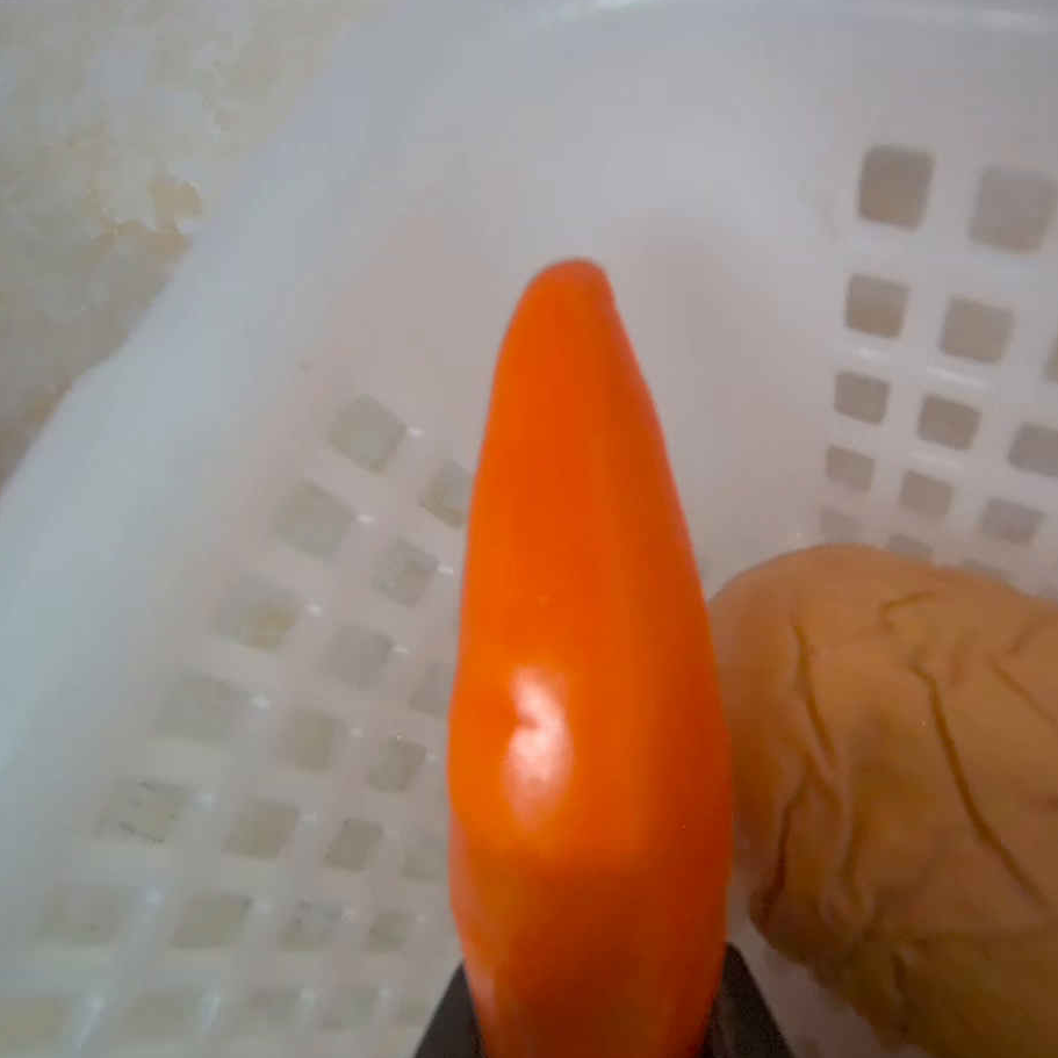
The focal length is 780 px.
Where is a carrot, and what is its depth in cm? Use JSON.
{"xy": [587, 770], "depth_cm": 6.3}
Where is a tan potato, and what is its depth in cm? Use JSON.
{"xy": [1036, 853], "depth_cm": 7.7}
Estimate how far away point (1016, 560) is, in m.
0.104
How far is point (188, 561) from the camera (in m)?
0.070
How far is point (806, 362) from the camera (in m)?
0.090
